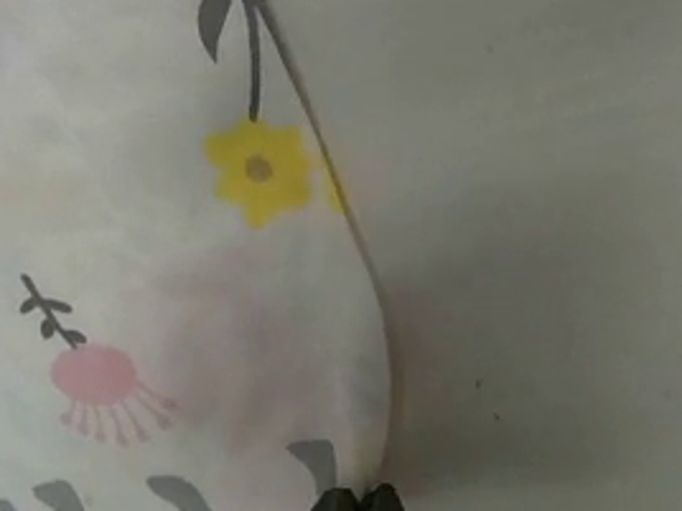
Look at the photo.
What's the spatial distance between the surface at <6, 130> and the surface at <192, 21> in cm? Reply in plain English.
The estimated distance from the surface at <192, 21> to the surface at <6, 130> is 3.3 centimetres.
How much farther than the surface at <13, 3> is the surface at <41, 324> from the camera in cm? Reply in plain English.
With the surface at <13, 3> set to zero depth, the surface at <41, 324> sits at 2.4 centimetres.
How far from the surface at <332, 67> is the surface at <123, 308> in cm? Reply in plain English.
Measured point to point, the surface at <123, 308> and the surface at <332, 67> are 5.1 centimetres apart.
